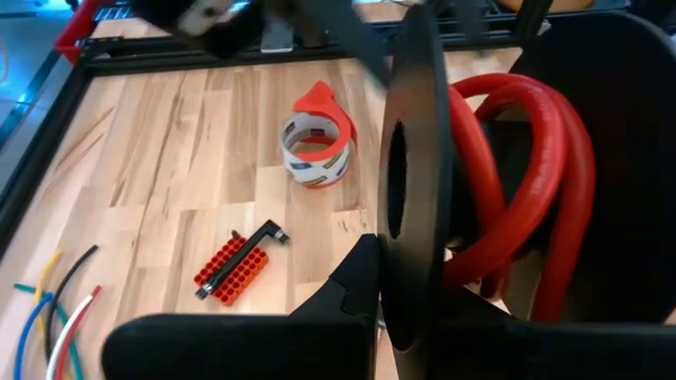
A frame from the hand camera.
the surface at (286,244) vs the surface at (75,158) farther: surface at (75,158)
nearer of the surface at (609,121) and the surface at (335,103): surface at (609,121)
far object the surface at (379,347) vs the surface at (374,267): surface at (379,347)
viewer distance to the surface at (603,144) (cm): 7
